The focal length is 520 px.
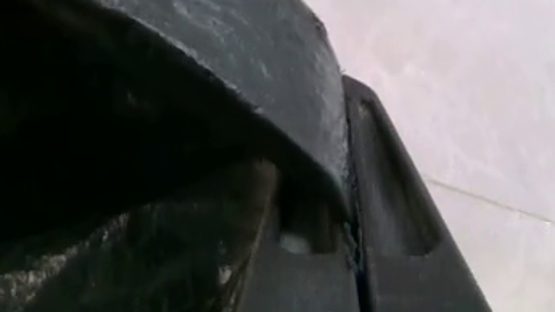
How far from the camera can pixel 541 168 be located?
37.7 cm

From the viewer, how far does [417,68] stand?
394 millimetres

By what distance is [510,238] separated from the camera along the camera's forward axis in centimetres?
37.3

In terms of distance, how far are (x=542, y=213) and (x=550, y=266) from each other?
0.123 feet

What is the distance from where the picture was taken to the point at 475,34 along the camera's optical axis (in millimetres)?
389

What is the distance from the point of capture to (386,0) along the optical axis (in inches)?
15.65

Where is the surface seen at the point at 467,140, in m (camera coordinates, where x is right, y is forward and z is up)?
(0.143, 0.386, 0.012)

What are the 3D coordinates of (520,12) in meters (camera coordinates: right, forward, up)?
(0.187, 0.386, 0.111)

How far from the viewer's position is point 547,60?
1.252 feet

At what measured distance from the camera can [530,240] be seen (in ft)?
1.22

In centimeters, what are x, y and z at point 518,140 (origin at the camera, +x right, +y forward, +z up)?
(18.0, 38.1, 1.2)

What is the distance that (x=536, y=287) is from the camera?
0.37 m

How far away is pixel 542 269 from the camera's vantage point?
368mm
